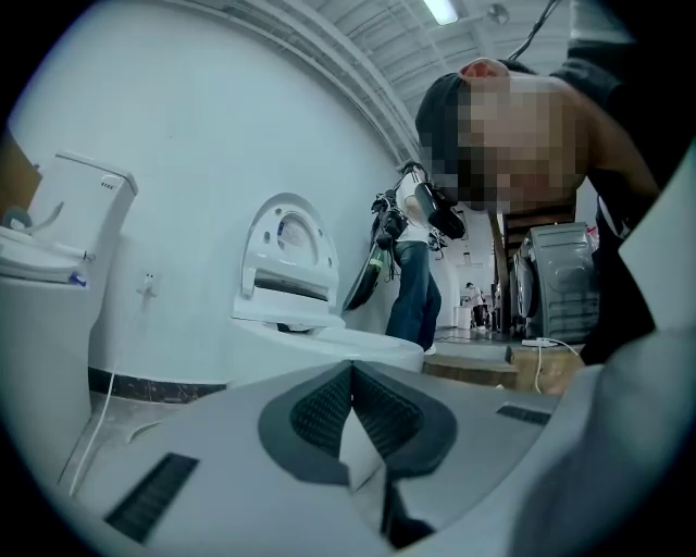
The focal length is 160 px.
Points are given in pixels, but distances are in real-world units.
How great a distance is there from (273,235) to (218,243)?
0.246 meters

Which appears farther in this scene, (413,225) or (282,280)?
(413,225)

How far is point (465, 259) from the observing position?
453.0 cm

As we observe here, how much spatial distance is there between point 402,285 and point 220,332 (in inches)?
35.30

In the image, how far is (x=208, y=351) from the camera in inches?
18.77

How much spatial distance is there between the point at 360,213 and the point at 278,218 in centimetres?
82.7

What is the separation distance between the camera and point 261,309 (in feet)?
1.453

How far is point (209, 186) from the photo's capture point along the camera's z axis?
51.0cm

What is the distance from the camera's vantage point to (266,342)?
0.823ft

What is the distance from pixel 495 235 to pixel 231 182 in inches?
146.24

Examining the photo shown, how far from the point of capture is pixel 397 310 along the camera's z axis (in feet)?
2.873

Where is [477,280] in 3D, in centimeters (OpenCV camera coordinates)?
(403.9, -0.9, 433.6)

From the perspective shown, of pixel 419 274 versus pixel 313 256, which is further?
pixel 419 274

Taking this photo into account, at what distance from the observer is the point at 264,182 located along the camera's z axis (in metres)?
0.697

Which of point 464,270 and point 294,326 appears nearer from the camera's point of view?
point 294,326

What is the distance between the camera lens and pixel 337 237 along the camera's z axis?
42.09 inches

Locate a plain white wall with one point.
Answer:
(197, 163)

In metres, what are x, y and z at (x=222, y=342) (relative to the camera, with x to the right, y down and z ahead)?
(-0.487, 0.239, 0.521)
